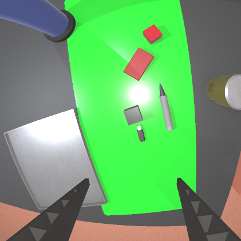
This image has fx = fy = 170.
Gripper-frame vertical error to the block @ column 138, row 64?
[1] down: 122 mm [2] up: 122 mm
[2] up: 122 mm
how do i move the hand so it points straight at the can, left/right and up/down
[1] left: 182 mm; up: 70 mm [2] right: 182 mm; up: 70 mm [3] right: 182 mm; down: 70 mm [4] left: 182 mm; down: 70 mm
[2] right: 182 mm; up: 70 mm
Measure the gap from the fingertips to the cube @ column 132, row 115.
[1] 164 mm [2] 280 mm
[2] 280 mm
